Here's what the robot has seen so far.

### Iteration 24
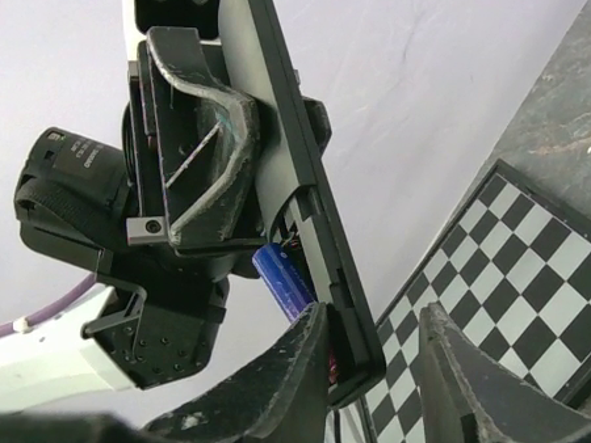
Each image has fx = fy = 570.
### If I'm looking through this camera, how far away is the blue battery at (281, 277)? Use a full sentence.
Measured from the camera, the blue battery at (281, 277) is 16.3 cm away.

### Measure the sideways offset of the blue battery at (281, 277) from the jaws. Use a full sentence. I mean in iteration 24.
To be in line with the blue battery at (281, 277), the fingertips should slide 2.7 cm left.


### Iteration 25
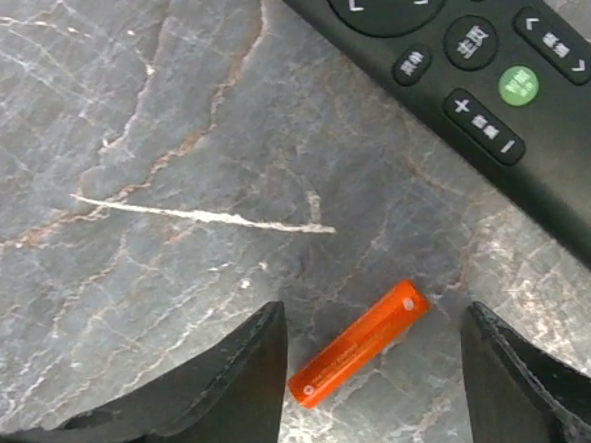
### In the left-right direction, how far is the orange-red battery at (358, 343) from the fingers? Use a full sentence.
The horizontal offset in the image from the tool tip to the orange-red battery at (358, 343) is 0.4 cm left.


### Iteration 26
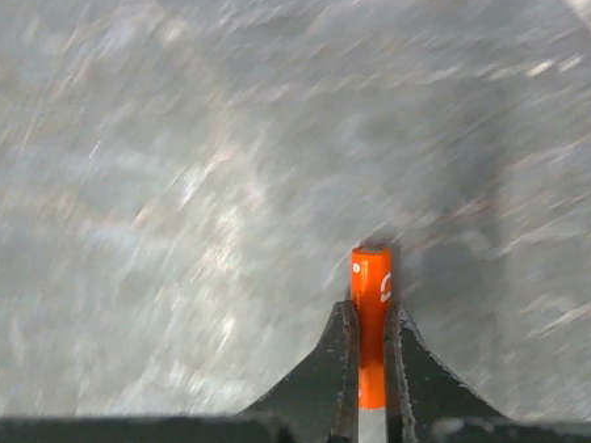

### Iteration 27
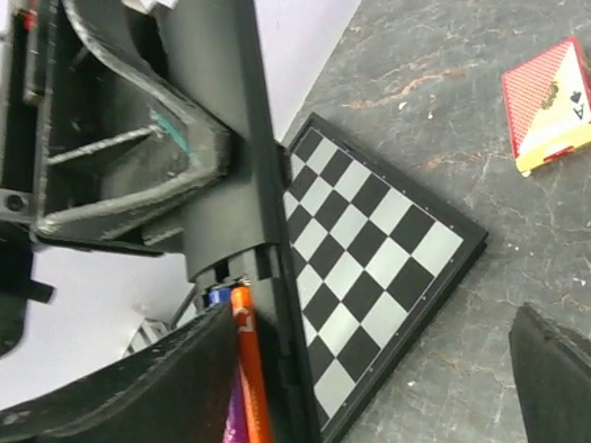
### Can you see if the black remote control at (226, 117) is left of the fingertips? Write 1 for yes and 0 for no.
1

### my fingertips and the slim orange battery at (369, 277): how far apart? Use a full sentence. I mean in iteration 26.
The slim orange battery at (369, 277) lies roughly 1.3 cm from the fingertips.


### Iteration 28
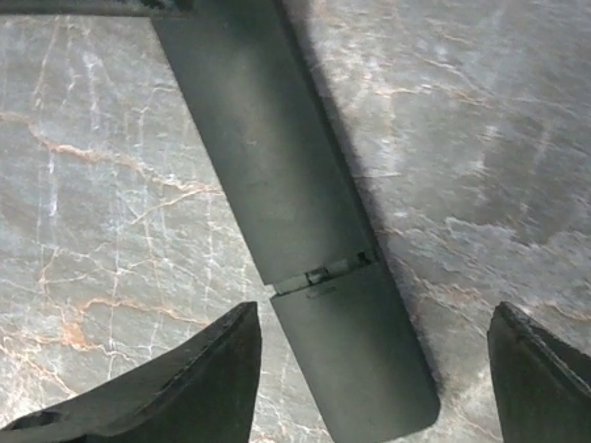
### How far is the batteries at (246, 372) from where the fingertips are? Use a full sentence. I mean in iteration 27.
The gap between the jaw tips and the batteries at (246, 372) is about 3.6 cm.

